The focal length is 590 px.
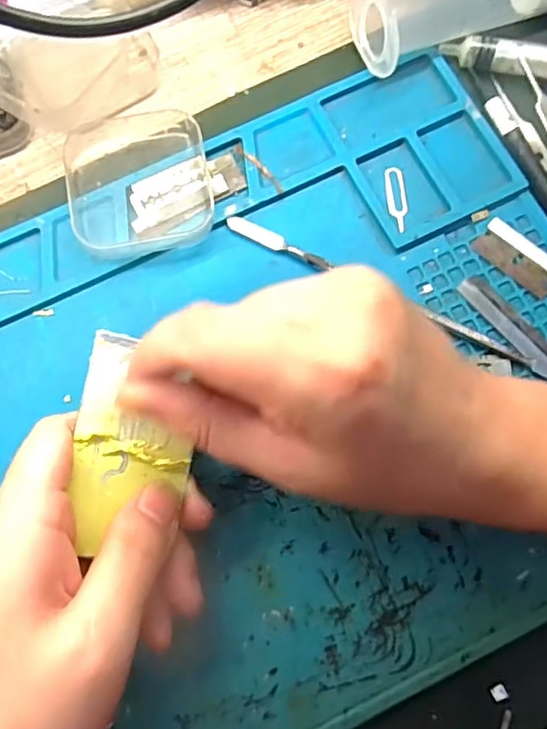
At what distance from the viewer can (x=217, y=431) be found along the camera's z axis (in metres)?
0.190

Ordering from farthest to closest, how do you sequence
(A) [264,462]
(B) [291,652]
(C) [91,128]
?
1. (C) [91,128]
2. (B) [291,652]
3. (A) [264,462]

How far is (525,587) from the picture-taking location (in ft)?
0.790

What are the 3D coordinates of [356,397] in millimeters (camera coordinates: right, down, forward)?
(21, 9, 160)

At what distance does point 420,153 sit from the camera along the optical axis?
285 millimetres

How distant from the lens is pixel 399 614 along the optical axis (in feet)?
0.775

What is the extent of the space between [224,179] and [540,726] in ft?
0.845

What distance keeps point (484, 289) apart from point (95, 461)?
0.600 feet

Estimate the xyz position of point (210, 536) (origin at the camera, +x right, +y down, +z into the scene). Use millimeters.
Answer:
(-26, 70, 240)

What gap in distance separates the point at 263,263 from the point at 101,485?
122mm

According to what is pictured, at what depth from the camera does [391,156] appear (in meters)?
0.287

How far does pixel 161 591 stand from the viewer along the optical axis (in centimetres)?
21.2

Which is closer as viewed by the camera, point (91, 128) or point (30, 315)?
point (30, 315)

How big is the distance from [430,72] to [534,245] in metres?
0.099

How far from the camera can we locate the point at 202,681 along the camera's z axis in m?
0.227

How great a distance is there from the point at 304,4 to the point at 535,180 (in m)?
0.148

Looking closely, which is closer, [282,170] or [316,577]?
[316,577]

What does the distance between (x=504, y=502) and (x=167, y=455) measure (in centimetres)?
11.6

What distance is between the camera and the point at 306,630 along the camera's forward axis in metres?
0.233

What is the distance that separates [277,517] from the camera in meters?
0.243

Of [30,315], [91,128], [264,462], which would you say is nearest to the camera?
[264,462]

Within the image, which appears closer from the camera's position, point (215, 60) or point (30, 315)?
point (30, 315)

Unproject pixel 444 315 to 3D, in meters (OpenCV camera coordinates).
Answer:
(0.074, -0.022, 0.269)
